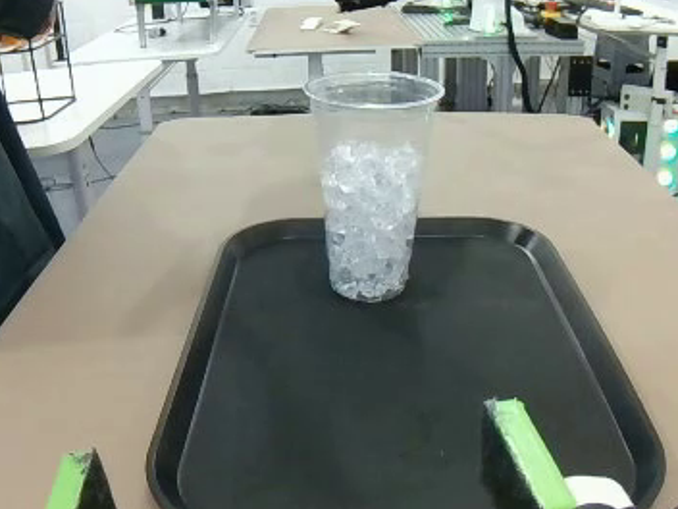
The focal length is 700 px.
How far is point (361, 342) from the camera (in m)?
0.447
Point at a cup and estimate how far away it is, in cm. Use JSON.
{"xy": [374, 189], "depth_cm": 44.3}
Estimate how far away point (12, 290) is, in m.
0.573
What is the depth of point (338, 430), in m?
0.372
